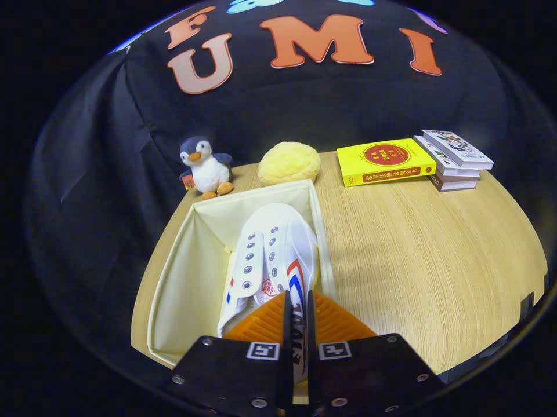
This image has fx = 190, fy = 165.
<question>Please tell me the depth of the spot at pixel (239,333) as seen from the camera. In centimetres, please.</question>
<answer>8.3 cm</answer>
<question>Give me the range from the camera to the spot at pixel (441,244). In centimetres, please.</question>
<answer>26.4 cm</answer>
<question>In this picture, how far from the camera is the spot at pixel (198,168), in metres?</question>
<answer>0.552 m</answer>
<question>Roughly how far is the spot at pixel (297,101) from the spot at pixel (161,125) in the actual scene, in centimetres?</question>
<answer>66.7 cm</answer>
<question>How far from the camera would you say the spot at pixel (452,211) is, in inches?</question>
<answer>12.4 in</answer>
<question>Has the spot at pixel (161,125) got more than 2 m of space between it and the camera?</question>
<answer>nope</answer>
